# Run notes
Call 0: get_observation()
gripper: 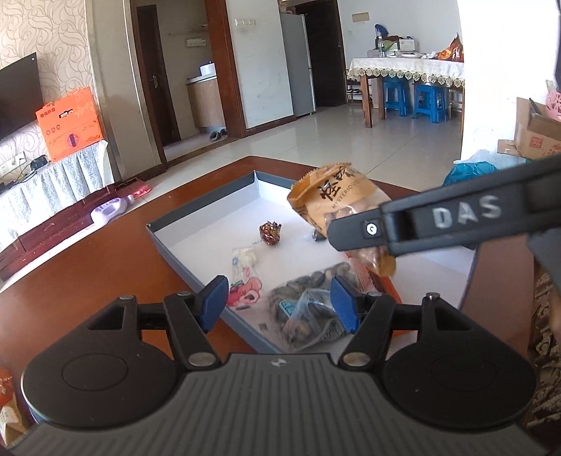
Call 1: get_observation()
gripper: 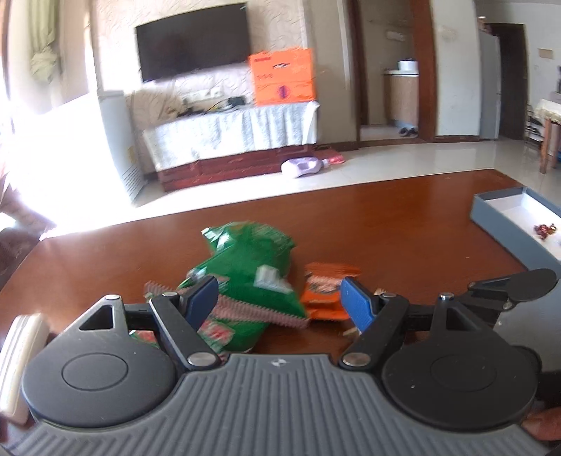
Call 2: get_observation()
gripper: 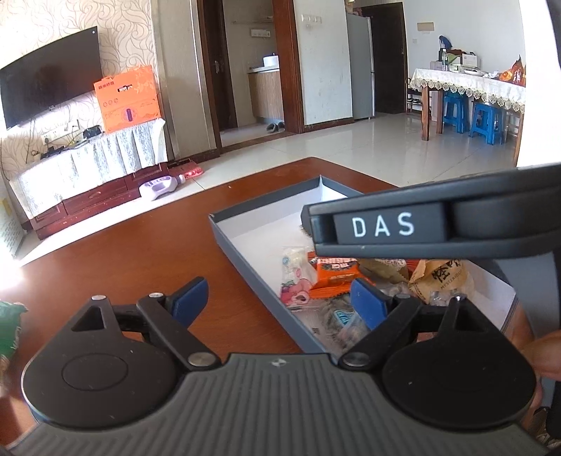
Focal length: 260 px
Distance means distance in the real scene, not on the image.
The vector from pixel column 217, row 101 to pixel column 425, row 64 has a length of 3.34 metres.
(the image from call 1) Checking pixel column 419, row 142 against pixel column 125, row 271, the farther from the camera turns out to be pixel column 419, row 142.
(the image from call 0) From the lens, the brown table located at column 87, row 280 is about 0.27 metres away.
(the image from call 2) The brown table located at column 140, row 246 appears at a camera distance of 0.35 metres.
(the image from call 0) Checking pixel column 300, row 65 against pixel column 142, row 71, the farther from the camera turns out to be pixel column 300, row 65.
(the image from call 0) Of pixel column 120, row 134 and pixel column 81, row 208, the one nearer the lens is pixel column 81, row 208.
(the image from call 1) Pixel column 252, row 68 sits 1.63 metres from the camera.
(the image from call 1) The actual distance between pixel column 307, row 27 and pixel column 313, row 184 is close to 1.46 metres.
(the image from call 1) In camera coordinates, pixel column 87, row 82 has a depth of 1.71 metres.
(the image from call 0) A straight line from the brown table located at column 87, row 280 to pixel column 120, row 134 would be 2.12 metres long.
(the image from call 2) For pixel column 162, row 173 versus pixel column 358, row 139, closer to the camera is pixel column 162, row 173.
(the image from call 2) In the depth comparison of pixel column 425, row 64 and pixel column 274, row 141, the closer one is pixel column 274, row 141.
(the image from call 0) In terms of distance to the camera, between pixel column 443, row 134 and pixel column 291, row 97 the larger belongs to pixel column 291, row 97.
